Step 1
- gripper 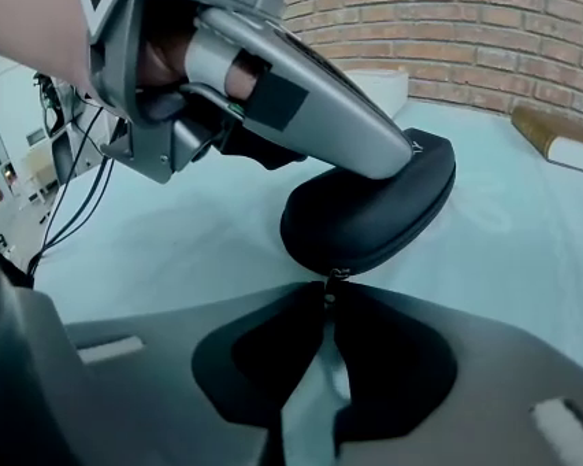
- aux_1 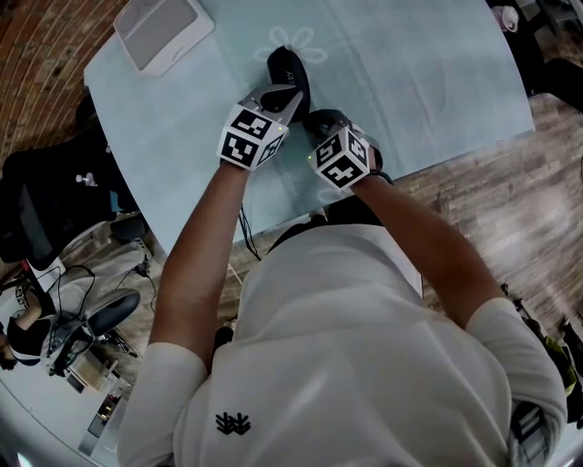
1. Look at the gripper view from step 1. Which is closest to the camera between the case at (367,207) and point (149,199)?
the case at (367,207)
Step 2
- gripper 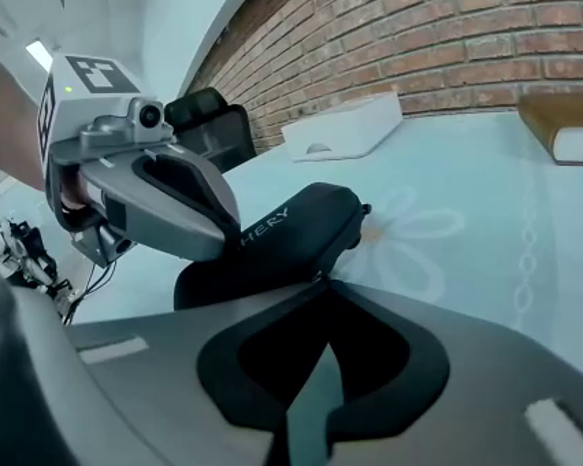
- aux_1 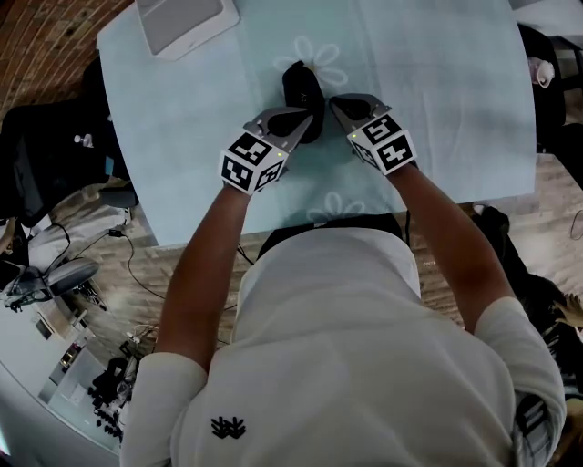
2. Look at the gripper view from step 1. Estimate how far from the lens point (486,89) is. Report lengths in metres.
approximately 0.311 m
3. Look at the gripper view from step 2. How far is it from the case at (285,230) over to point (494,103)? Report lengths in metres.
approximately 0.573 m
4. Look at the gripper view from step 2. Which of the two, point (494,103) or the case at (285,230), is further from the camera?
point (494,103)
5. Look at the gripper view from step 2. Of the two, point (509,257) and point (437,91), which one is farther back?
point (437,91)
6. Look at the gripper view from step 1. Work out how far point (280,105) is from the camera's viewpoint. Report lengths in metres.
approximately 0.076 m
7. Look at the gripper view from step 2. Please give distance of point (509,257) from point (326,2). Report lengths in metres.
approximately 0.808 m
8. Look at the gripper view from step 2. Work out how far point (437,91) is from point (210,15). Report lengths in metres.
approximately 1.113 m
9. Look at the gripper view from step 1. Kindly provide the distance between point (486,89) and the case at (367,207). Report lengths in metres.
approximately 0.631 m
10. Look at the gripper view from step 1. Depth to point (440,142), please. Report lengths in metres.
approximately 0.123 m
